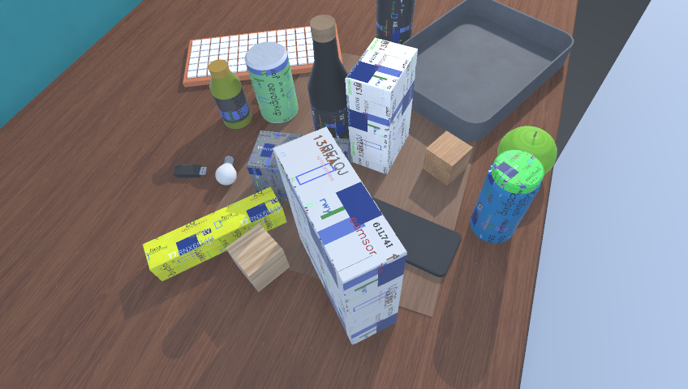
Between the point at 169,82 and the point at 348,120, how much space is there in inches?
16.50

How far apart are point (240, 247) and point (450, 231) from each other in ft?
0.929

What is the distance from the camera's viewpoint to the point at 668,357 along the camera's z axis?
572mm

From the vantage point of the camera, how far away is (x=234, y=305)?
54.2cm

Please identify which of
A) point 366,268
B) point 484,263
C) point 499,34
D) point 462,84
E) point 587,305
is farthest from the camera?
point 587,305

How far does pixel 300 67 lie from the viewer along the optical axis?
0.777 meters

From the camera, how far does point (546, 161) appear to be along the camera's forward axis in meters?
0.573

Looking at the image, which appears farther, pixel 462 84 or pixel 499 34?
pixel 499 34

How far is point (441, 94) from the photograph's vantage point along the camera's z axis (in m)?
0.731

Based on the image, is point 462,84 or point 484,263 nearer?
point 484,263

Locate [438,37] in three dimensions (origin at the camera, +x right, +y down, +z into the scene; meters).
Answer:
(0.187, -0.310, 0.820)

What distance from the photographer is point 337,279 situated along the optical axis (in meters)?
0.361

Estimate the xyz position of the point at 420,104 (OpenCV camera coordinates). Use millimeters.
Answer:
(128, -150, 695)

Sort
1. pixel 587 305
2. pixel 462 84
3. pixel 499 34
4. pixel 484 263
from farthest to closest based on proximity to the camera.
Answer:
pixel 587 305 > pixel 499 34 > pixel 462 84 > pixel 484 263

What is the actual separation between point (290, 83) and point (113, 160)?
324mm

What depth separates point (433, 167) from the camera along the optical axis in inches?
24.51

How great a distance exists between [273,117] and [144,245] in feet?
0.948

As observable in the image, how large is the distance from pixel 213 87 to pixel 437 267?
17.06 inches

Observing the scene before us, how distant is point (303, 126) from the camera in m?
0.712

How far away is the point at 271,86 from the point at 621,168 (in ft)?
2.655

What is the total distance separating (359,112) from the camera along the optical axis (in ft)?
1.838

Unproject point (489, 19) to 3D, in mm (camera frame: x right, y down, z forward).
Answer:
(295, -355, 842)
